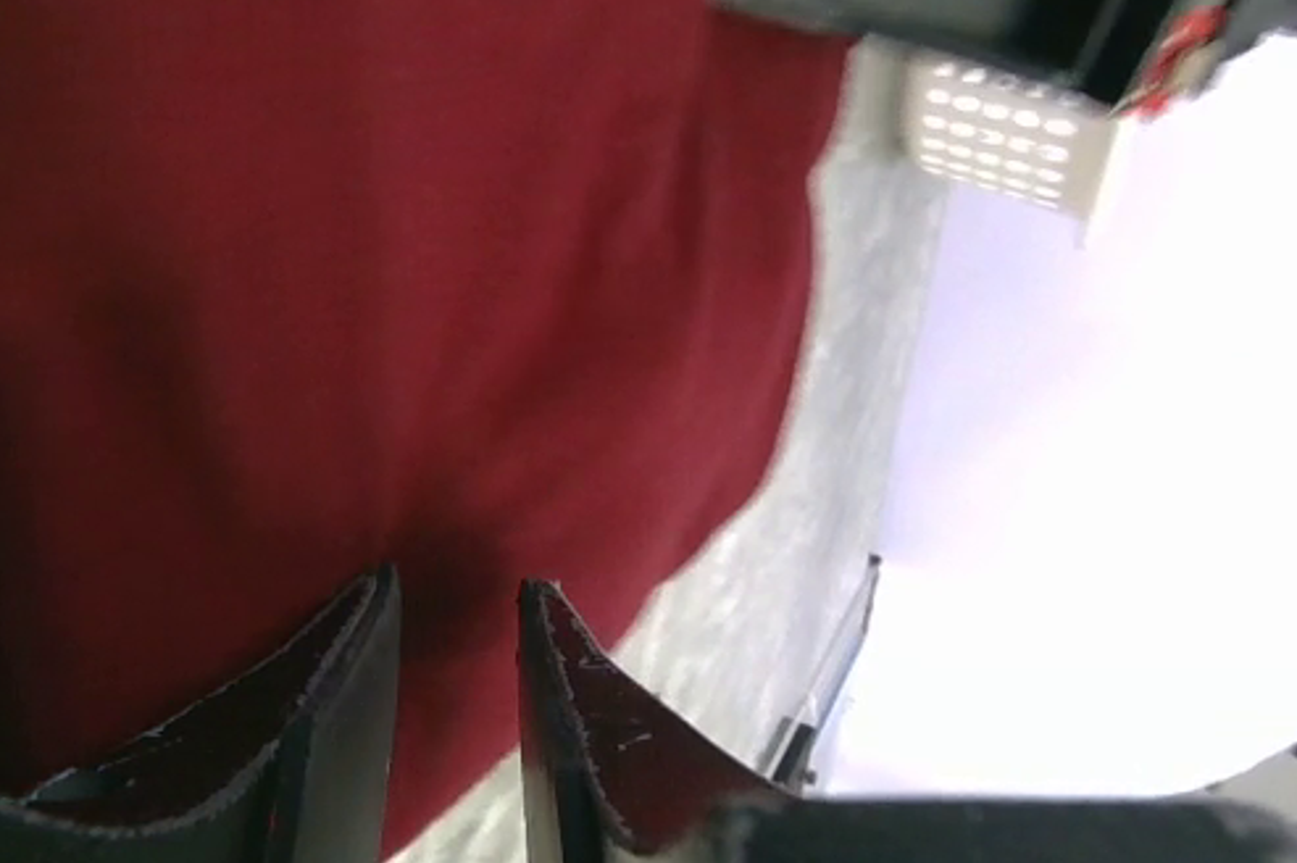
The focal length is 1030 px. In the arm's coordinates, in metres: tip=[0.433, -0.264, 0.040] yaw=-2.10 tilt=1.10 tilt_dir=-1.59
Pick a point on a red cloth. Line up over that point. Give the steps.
Red cloth: pixel (198, 224)
Spot straight below the gripper: (380, 572)
Offset right in the picture: about -0.027 m
Offset up in the picture: about 0.057 m
Picture right, in the arm's axes = (cos(yaw), sin(yaw)) = (cos(-2.10), sin(-2.10)) = (-0.505, -0.863)
Picture up, in the arm's axes = (-sin(yaw), cos(yaw)) = (0.863, -0.505)
Move = offset right * picture right + offset up * picture up = -0.027 * (-0.505, -0.863) + 0.057 * (0.863, -0.505) = (0.063, -0.005) m
New position = tip + move = (0.433, -0.264) + (0.063, -0.005) = (0.496, -0.269) m
Distance to move = sqrt(0.063^2 + (-0.005)^2) = 0.063 m
Lined up to begin with (within 0.02 m)? 0.063 >= 0.02, so no
